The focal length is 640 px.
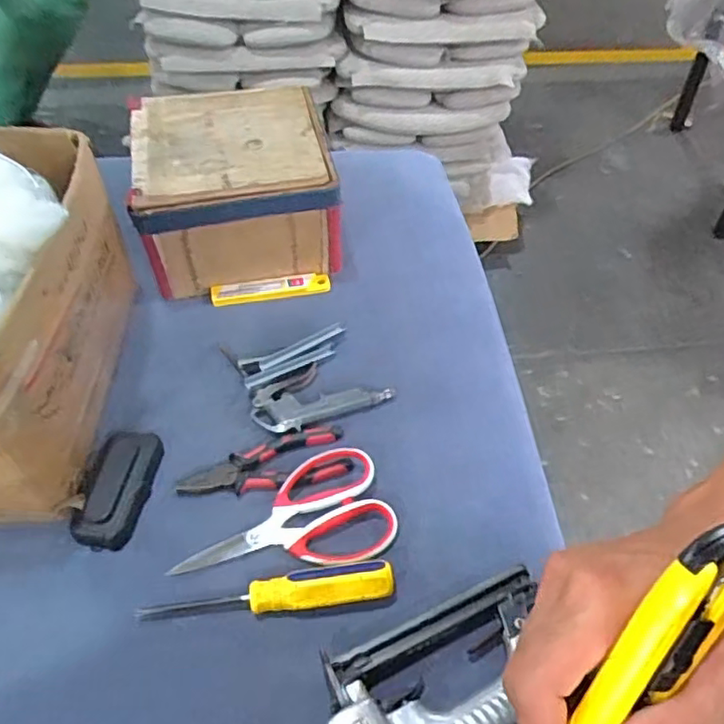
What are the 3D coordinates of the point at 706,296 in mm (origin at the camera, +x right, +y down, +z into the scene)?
(991, -188, 1838)

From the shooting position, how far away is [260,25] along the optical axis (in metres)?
1.388

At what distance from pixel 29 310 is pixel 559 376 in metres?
1.375

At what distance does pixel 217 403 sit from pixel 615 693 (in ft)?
1.548

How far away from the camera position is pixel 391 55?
145.9 centimetres

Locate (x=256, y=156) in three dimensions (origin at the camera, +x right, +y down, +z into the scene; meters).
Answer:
(-0.115, -0.224, 0.695)

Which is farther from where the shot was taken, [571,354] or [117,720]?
[571,354]

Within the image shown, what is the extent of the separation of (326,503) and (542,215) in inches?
65.18

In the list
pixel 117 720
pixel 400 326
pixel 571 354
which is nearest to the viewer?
pixel 117 720

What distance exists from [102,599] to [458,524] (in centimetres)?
30.1

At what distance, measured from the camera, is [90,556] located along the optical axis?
0.533m

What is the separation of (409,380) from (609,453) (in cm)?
99.9

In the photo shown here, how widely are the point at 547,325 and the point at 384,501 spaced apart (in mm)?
1275

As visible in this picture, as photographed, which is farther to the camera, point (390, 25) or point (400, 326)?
point (390, 25)

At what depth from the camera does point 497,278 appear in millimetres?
1816

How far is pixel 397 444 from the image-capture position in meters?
0.609

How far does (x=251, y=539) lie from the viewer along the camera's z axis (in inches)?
21.26

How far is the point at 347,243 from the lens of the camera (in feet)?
2.460

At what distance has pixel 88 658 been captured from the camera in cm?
49.0

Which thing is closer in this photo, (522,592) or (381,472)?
(522,592)

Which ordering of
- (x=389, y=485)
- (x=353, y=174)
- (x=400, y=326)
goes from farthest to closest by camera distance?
1. (x=353, y=174)
2. (x=400, y=326)
3. (x=389, y=485)

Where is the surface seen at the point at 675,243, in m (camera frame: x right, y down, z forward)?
(0.980, -0.371, 1.998)

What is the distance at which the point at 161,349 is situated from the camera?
67.6 cm
